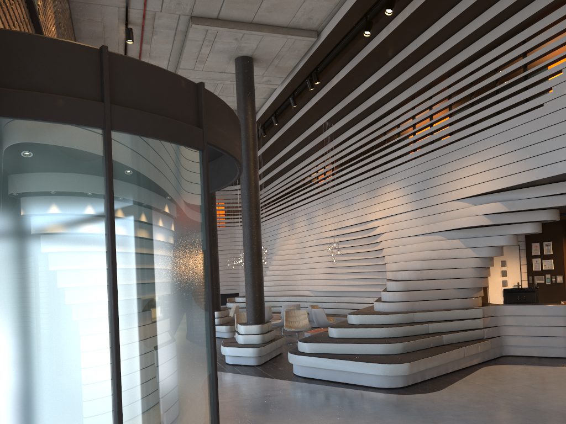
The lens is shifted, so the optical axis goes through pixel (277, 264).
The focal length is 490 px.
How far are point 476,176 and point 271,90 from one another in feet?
18.6

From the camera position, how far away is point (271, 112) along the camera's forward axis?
12.9 metres

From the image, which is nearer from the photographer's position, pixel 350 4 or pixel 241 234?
pixel 350 4

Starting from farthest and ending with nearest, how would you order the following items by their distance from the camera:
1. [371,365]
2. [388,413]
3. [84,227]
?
[371,365] → [388,413] → [84,227]

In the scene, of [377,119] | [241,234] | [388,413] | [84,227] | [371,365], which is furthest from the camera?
[241,234]

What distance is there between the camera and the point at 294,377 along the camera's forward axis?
25.7 ft

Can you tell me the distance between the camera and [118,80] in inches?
93.3

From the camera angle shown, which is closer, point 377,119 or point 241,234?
point 377,119

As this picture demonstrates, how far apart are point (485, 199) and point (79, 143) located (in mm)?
7716

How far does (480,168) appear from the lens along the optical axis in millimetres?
8323

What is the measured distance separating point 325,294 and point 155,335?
1296 centimetres

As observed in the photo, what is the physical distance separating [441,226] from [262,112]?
604 cm

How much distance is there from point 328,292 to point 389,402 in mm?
9085

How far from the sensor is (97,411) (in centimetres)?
222

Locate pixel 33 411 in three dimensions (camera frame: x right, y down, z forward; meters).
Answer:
(-1.04, 0.63, 2.09)

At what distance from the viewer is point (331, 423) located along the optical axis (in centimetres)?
535

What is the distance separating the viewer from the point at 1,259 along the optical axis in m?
2.05

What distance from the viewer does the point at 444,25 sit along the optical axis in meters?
7.95

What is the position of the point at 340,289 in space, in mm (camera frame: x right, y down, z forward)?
(1865, 740, 14455)

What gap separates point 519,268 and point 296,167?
27.5 ft

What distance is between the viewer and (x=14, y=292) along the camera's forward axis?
2.07 metres

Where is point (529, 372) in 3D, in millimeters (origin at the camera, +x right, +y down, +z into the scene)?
(3801, 1632, 7336)

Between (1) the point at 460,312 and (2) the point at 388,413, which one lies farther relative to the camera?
(1) the point at 460,312
